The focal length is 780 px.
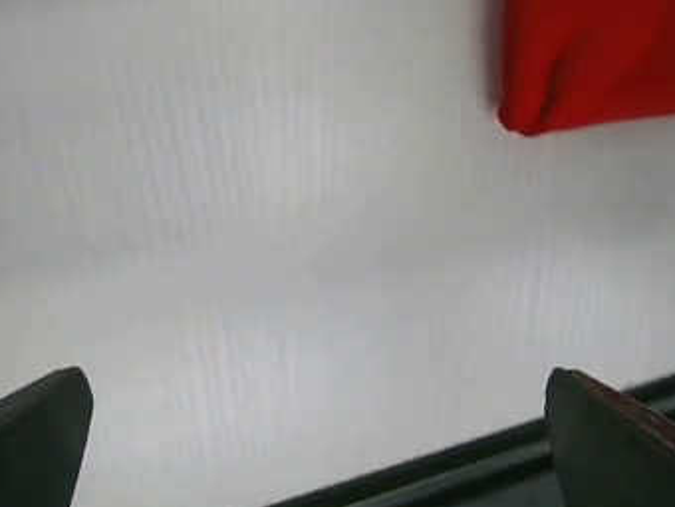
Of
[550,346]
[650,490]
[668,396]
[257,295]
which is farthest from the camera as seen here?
[668,396]

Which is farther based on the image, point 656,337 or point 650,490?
point 656,337

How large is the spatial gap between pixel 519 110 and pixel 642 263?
12.7 centimetres

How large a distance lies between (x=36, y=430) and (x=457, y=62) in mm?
191

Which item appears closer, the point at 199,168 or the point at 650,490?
the point at 650,490

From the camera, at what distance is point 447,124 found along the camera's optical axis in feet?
0.90

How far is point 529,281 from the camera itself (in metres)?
0.33

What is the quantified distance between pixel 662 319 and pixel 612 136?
0.383 feet

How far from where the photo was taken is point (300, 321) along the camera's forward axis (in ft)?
0.94

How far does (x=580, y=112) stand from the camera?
0.27 meters

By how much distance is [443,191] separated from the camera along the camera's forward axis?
0.29m

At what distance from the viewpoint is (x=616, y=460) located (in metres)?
0.11

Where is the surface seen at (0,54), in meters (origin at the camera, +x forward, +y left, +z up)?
(0.204, 0.088, 0.052)

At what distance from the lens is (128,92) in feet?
0.73

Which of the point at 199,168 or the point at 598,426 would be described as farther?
the point at 199,168

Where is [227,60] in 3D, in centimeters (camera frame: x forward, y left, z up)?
(23.1, 3.2, 5.6)

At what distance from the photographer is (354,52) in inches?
9.70

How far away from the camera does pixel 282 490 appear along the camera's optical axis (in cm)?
32.4

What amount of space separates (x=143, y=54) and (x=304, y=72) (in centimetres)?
5.0

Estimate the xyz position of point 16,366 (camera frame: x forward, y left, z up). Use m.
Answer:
(0.246, 0.103, -0.036)

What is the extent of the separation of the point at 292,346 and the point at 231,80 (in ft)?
0.34

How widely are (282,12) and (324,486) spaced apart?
199mm

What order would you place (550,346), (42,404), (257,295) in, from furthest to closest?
(550,346) > (257,295) > (42,404)
